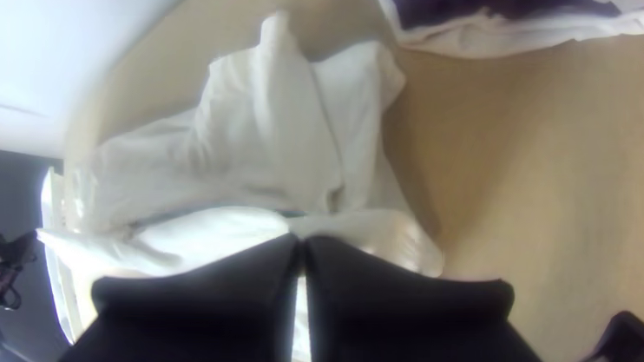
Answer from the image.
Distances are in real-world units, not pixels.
How long would a straight line from the spot at (143, 49) to the spot at (489, 151) be? Tell me briefly.
Answer: Somewhere around 54.9cm.
How far is the spot at (312, 155) from me, looking through this camera? Tell me briefly.
Answer: About 23.9cm from the camera.
Where along the depth axis is the spot at (496, 44), counting from the camera? Answer in a sentence.
Answer: It's roughly 19.0cm from the lens.
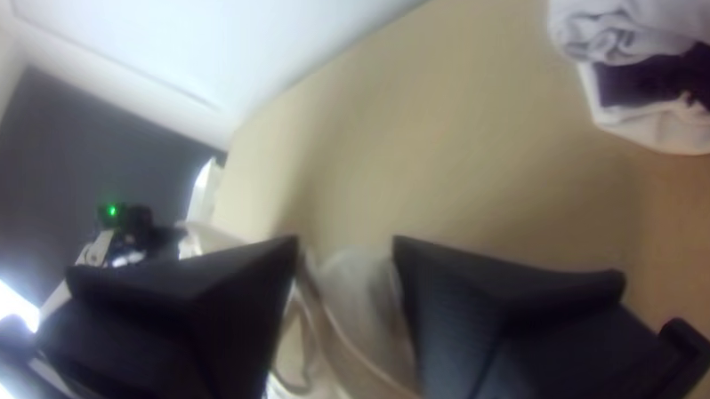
How long would a straight line from the spot at (119, 197) to the spot at (147, 71) be? Tell me briefly.
Answer: Somewhere around 79.7cm.
How far is the spot at (579, 101) from me, looking through this camera? Tell me briefly.
Answer: About 18.6cm from the camera.
Where along the depth axis is the spot at (200, 79), counting from the camera? Answer in a sentence.
Answer: It's roughly 97.5cm from the lens.
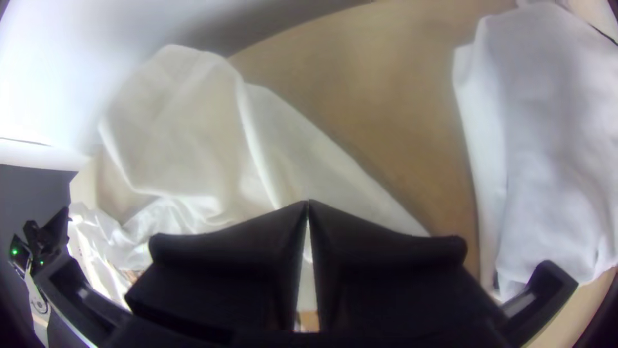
How long would a straight line from the spot at (246, 62) to the spot at (340, 225) be? Tell me briefly.
Answer: Somewhere around 16.7cm.
How far is the spot at (477, 104) from me, looking through this camera? Tell me briefly.
Answer: About 11.1cm from the camera.
Where along the depth axis is the spot at (488, 110), counting from the camera? Answer in a sentence.
Answer: It's roughly 10.3cm from the lens.
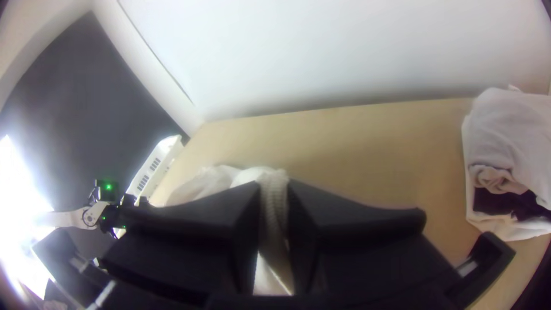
How long would a straight line from the spot at (274, 84) to the spot at (361, 86) be? Tell me briefly.
Answer: Somewhere around 33.6cm.
How far is the spot at (361, 86) from me, looking through this camera? Tell me briefly.
Answer: About 59.3cm from the camera.
Where along the depth axis is the spot at (122, 119), counting from the camera? Answer in a sentence.
Answer: It's roughly 124.5cm from the lens.
